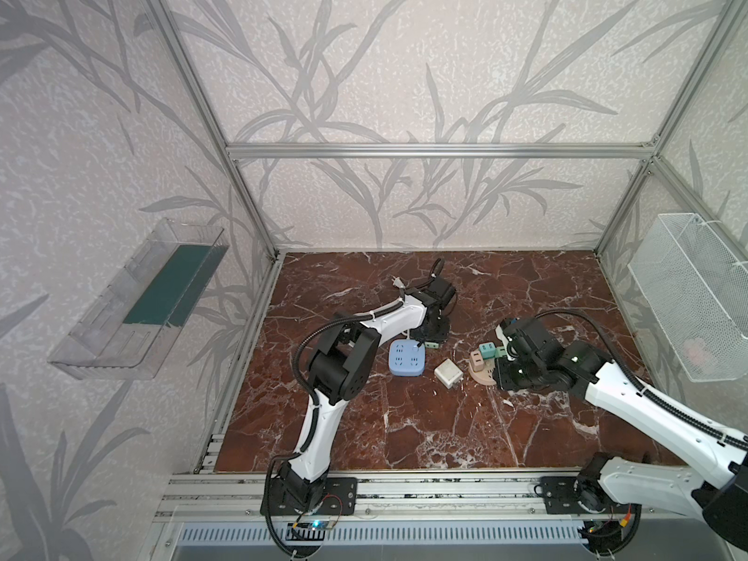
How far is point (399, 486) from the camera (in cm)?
77.6
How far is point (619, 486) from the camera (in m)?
0.604
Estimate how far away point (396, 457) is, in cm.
80.7
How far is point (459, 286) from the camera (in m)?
1.141
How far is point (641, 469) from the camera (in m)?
0.583
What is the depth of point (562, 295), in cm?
111.7
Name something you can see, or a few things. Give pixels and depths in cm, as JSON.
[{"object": "aluminium frame", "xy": [347, 497], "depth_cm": 74.4}, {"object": "white plug adapter", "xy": [448, 371], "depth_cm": 91.5}]
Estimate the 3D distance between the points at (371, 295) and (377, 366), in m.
0.250
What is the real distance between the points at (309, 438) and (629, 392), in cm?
52.3
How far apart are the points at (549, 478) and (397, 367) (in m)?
0.438
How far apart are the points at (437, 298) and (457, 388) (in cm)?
26.1
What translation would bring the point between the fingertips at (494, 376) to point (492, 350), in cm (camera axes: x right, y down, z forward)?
1.8, -3.5, 11.3
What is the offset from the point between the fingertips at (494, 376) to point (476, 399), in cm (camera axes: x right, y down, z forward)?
-2.5, 9.0, 10.7
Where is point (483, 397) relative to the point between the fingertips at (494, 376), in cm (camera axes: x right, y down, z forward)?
-0.6, 8.6, 11.3
